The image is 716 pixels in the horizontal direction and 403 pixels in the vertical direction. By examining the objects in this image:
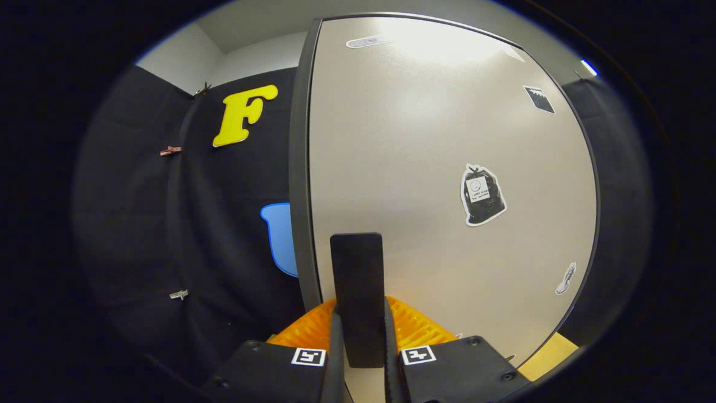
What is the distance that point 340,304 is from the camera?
0.328ft

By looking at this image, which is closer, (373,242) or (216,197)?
(373,242)

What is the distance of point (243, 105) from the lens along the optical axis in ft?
1.88

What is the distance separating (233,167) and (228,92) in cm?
40.0

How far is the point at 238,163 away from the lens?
578 millimetres

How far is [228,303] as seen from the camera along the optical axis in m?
0.57

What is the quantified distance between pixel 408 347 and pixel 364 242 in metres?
0.07

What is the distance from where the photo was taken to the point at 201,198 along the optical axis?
1.795 feet

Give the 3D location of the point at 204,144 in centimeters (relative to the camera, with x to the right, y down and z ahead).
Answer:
(-58.3, -25.4, 54.2)

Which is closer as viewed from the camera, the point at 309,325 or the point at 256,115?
the point at 309,325

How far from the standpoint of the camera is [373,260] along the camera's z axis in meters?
0.10

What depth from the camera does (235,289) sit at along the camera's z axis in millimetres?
576

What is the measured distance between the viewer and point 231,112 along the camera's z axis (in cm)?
56.1

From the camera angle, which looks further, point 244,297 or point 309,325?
point 244,297

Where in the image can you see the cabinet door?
[444, 186]

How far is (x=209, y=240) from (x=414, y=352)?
30.36 inches

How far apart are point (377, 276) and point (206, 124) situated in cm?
85.0

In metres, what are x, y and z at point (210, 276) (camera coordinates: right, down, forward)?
(-0.588, 0.328, 0.553)
